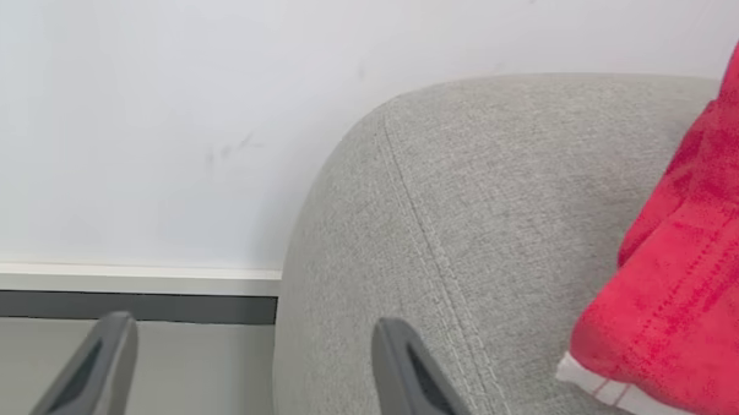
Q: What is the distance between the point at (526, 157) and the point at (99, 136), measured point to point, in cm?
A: 36.3 cm
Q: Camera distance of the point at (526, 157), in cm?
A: The camera is 27.1 cm from the point at (526, 157).
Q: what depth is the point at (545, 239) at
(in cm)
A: The camera is 22.6 cm from the point at (545, 239).
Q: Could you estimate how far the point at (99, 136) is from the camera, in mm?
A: It's 485 mm away.
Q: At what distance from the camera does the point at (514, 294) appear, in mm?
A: Looks like 208 mm.
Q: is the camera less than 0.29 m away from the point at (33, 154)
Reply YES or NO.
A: NO
